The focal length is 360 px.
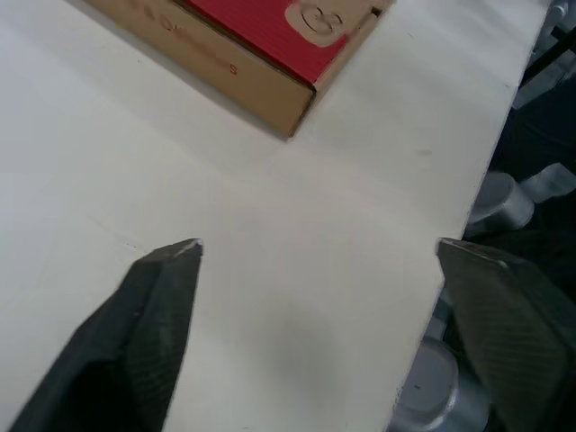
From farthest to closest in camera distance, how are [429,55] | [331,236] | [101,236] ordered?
[429,55]
[331,236]
[101,236]

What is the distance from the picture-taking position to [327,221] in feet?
0.610

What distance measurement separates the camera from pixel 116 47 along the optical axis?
18.4 centimetres

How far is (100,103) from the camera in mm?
168

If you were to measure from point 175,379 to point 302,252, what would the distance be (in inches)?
4.04

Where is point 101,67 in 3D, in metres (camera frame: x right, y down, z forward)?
(-0.094, -0.074, 0.176)

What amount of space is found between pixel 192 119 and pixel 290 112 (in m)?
0.051

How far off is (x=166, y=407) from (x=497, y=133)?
0.297 metres

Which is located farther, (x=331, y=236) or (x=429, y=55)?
(x=429, y=55)

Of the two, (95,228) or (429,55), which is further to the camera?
(429,55)

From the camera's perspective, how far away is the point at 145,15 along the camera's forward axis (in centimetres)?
18.1

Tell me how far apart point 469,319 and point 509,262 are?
0.74 inches

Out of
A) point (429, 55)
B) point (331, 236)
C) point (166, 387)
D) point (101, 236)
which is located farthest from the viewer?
point (429, 55)

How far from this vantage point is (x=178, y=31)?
0.585 feet

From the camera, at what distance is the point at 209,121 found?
18.6cm

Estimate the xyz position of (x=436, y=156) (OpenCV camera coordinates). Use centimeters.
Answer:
(10.0, -4.1, 24.1)

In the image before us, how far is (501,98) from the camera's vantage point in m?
0.300

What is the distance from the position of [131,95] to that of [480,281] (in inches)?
6.76

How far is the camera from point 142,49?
7.45 inches

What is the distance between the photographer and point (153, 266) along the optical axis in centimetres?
7.2

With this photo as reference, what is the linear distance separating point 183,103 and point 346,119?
0.323ft

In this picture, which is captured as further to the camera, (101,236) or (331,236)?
(331,236)

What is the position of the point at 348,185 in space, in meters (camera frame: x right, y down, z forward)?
(0.034, -0.018, 0.202)
